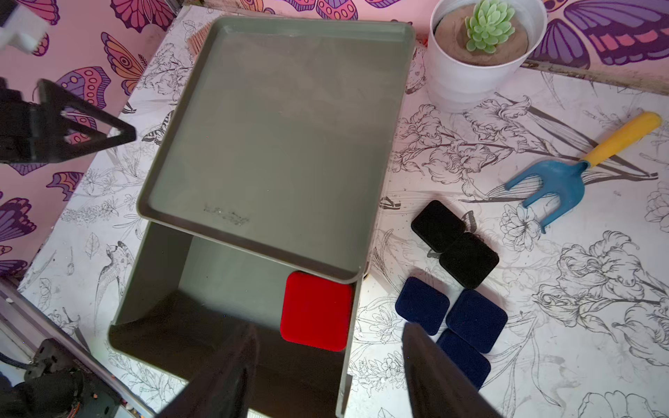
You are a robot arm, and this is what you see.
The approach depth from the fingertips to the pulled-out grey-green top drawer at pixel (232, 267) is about 12.8 cm.
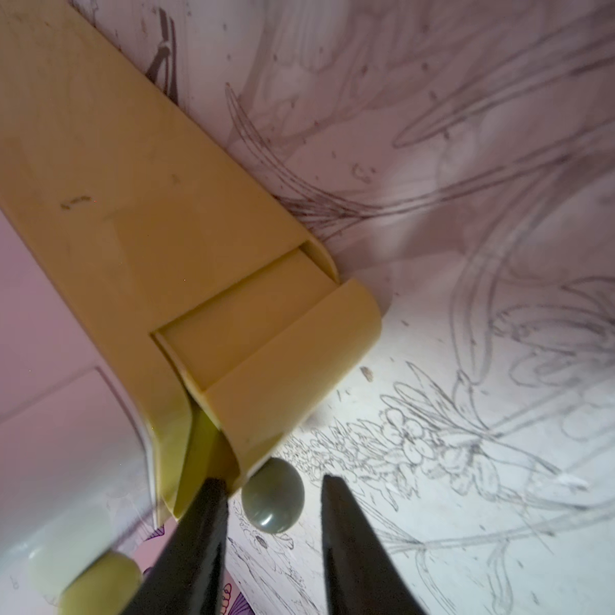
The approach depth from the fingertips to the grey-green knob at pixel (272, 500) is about 3.0 cm.
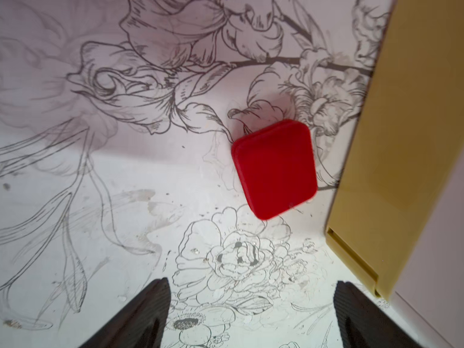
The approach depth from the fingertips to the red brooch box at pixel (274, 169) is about 6.3 cm.
